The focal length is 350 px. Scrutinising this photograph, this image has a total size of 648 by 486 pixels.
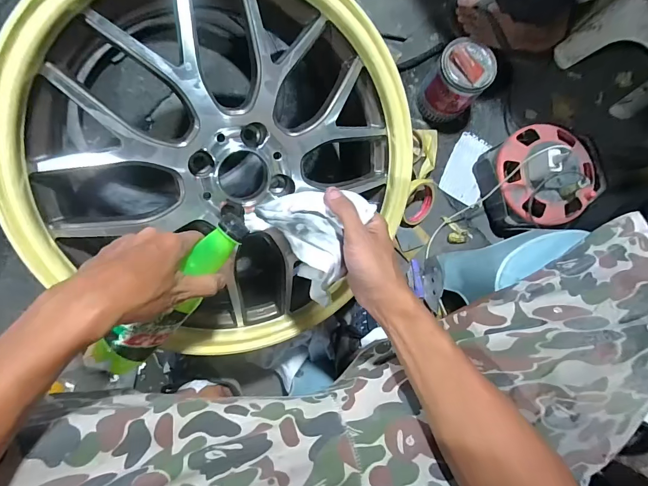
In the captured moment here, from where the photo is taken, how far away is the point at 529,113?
779 millimetres

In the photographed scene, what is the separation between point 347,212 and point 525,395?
0.251 meters

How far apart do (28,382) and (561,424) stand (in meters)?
0.424

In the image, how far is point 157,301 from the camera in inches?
11.42

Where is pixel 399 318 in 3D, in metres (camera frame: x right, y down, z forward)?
(0.074, 0.074, 0.341)

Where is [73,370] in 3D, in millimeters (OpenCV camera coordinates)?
(-466, 238, 646)

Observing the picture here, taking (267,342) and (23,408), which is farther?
(267,342)

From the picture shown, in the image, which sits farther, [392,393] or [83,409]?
[392,393]

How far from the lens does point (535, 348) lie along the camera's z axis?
1.106ft

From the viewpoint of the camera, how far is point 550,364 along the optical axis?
33.3cm

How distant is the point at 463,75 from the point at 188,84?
498mm

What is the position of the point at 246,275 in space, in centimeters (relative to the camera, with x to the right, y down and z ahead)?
(-14.9, 6.2, 66.5)

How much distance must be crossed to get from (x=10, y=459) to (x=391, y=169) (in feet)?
1.587

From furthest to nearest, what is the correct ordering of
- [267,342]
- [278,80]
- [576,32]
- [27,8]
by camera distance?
[576,32]
[267,342]
[278,80]
[27,8]

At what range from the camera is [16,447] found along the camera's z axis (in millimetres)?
242

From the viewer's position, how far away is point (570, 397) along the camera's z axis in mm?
321

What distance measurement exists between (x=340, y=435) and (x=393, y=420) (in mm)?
58

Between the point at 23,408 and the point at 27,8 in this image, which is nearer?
the point at 23,408

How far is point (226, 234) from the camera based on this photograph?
0.350m

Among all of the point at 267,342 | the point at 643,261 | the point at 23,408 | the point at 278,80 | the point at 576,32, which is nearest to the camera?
the point at 23,408

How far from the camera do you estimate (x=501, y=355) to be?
1.147ft

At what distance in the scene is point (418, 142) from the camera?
0.740m

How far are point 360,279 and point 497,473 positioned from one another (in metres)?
0.200
